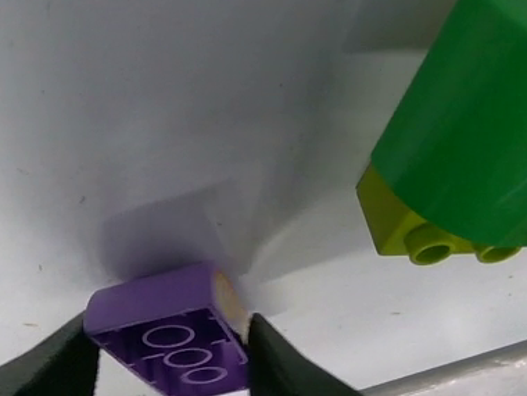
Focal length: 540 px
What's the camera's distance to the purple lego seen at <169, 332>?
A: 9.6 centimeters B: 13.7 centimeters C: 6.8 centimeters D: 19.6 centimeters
B
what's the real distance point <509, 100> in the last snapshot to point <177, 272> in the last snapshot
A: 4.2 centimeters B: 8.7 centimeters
B
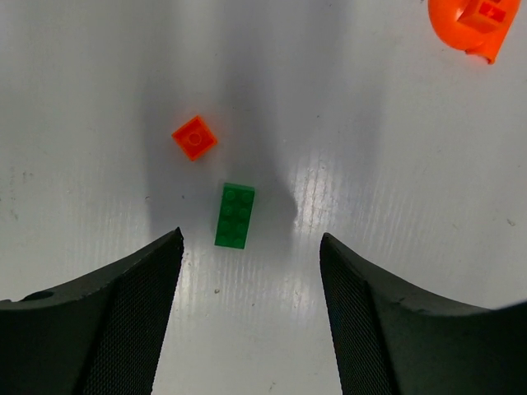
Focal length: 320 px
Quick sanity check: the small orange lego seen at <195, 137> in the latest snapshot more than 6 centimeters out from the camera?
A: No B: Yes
B
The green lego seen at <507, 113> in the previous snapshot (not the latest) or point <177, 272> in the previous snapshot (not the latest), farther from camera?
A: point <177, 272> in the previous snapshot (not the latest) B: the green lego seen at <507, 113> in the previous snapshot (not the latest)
A
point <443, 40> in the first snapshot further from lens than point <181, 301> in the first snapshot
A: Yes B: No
B
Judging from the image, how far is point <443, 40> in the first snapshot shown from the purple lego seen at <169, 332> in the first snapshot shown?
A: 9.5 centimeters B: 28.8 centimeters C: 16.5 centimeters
A
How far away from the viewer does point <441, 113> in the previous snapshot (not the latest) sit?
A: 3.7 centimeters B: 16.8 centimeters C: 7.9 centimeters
C
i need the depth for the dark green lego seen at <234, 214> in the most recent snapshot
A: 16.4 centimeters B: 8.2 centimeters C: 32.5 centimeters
A
